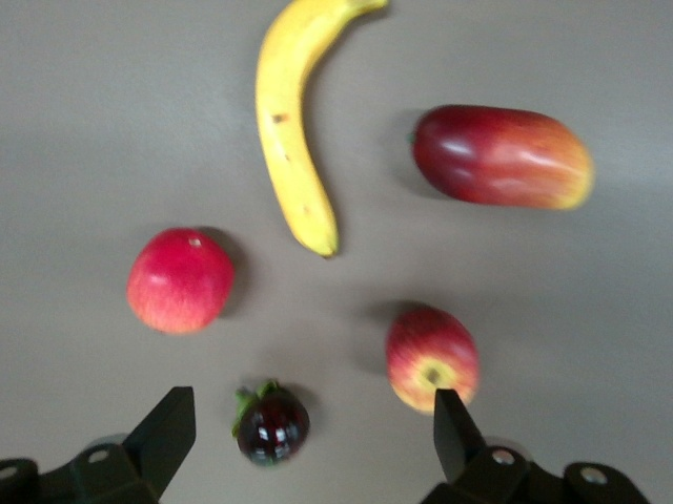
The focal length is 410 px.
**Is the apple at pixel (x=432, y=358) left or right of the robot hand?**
Relative to my fingers, the apple at pixel (x=432, y=358) is on my right.

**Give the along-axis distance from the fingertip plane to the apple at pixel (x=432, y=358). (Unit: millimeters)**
The remaining forward travel before the fingers are even with the apple at pixel (x=432, y=358) is 115 mm.

